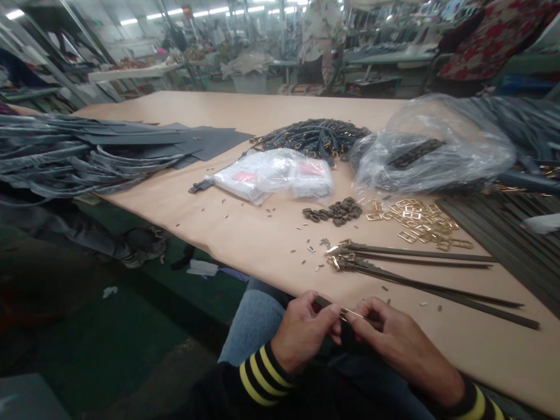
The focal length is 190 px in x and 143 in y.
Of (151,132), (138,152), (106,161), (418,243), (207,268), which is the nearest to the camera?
(418,243)

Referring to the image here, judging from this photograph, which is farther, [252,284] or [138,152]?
[138,152]

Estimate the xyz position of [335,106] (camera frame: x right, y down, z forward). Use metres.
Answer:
(0.399, -0.998, 1.396)

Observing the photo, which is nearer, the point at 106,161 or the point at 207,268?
the point at 106,161

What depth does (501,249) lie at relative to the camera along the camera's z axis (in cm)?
33.4

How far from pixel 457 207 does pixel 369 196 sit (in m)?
0.172

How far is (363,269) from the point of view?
1.037 ft

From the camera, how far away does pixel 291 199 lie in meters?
0.459

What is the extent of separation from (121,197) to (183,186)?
18.9cm

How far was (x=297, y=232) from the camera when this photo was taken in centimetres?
39.1

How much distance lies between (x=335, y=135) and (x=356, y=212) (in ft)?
1.154

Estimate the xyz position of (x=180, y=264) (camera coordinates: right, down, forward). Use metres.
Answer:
(-0.652, 0.475, 1.168)

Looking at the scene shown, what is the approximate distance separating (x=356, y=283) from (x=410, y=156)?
435 millimetres

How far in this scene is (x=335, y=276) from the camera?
0.320 m

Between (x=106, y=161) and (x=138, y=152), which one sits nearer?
(x=106, y=161)

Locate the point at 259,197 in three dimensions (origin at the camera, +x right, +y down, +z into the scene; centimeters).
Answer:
(-5.1, -4.0, 45.6)

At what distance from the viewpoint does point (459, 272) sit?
314mm

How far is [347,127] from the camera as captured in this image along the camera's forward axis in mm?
640

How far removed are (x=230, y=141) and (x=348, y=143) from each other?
458 millimetres

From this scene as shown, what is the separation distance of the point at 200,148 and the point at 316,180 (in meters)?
0.513

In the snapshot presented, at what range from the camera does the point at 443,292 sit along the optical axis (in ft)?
0.960

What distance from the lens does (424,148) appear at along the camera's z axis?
493 mm

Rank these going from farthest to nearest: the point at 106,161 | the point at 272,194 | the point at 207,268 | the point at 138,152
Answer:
the point at 207,268 > the point at 138,152 > the point at 106,161 > the point at 272,194
